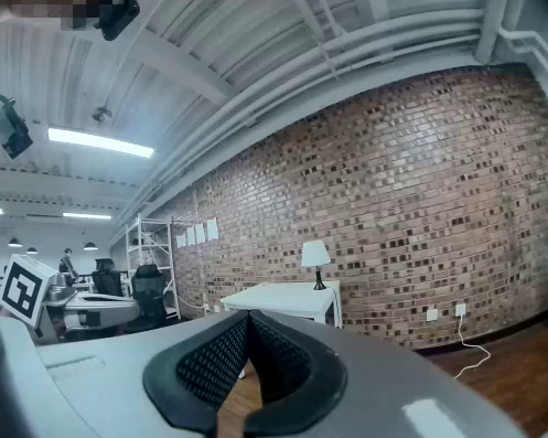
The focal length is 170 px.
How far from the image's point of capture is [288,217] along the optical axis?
5.350ft

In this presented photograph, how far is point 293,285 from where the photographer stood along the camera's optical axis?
1432 millimetres

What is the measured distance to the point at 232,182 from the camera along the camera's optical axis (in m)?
2.051

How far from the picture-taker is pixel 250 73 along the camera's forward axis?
1.530 m

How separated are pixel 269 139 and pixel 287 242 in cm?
116.3

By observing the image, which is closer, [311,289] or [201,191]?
[311,289]

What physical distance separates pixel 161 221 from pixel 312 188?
8.870ft

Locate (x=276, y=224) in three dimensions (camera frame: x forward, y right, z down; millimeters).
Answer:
(1692, 24, 55)

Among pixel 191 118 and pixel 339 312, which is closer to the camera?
pixel 339 312

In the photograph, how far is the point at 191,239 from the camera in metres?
2.409

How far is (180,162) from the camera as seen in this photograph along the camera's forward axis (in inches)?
84.44

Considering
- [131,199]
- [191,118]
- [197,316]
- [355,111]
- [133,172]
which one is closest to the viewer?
[355,111]

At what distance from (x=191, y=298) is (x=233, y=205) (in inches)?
67.70

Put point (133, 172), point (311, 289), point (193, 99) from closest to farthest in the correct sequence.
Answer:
point (311, 289), point (193, 99), point (133, 172)

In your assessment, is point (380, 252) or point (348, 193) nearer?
point (380, 252)

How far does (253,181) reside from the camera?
188.6cm

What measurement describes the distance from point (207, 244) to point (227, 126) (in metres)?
1.551

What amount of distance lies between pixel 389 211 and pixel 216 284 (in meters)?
2.100

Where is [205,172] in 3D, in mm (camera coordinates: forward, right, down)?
(2349, -1021, -717)

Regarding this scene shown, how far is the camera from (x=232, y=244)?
1967mm

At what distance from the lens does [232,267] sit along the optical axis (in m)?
1.937

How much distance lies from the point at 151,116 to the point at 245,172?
149.0cm

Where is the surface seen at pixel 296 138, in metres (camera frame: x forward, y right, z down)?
(1.659, 0.241, -0.833)
